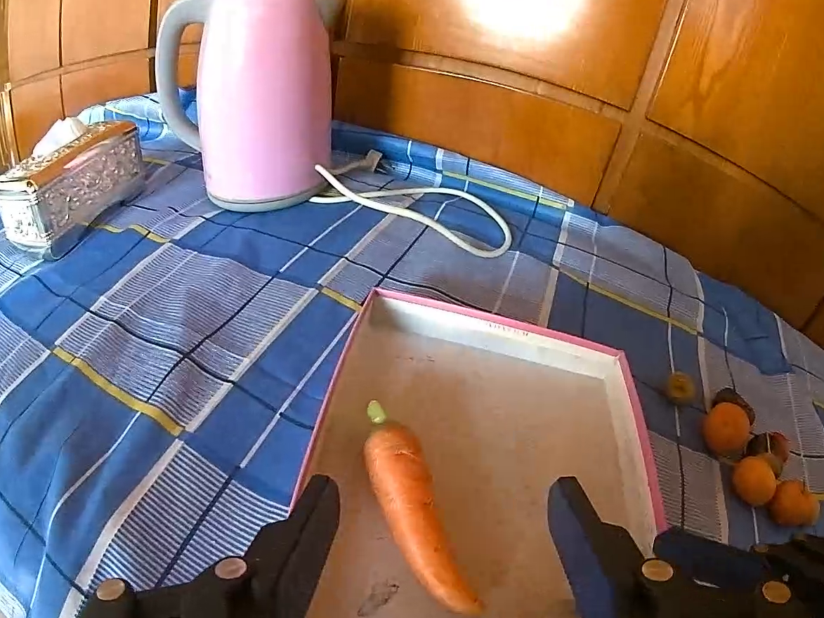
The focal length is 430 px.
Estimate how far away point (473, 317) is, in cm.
28.9
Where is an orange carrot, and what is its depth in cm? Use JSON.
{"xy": [419, 513], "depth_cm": 18.4}
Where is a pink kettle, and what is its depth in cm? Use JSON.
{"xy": [260, 91], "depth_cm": 30.5}
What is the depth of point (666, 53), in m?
0.335
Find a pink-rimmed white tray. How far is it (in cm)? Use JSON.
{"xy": [640, 445], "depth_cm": 24.3}
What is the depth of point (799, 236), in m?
0.408
